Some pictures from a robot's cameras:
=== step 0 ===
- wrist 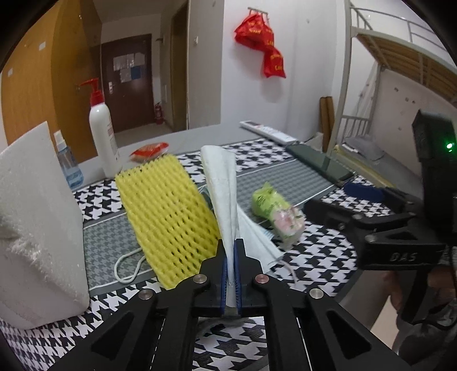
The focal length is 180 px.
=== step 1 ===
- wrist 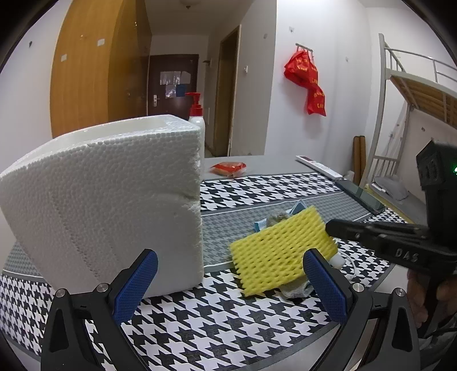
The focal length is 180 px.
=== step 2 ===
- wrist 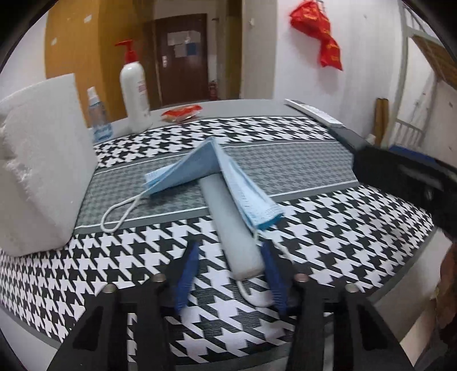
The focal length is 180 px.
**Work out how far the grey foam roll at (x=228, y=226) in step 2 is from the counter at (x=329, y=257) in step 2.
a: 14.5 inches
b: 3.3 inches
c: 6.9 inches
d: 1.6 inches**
b

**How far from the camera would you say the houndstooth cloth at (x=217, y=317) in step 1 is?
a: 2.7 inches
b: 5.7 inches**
b

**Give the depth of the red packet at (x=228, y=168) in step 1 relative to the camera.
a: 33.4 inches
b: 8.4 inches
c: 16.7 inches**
c

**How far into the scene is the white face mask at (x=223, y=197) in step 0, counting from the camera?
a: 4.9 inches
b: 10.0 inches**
a

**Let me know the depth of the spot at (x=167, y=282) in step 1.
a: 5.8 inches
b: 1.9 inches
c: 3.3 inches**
a

